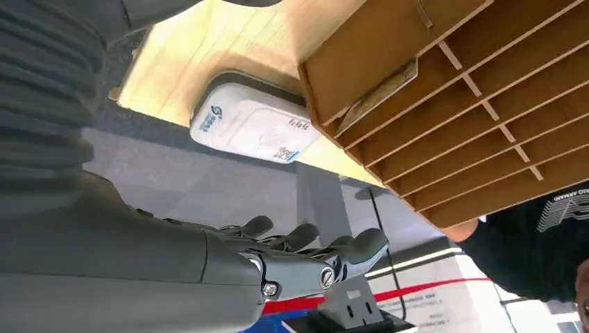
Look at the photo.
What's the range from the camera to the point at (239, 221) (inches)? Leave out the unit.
101.9
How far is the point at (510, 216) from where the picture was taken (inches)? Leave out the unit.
30.1
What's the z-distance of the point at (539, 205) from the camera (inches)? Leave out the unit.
28.8
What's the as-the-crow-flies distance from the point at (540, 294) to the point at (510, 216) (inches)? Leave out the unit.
8.1
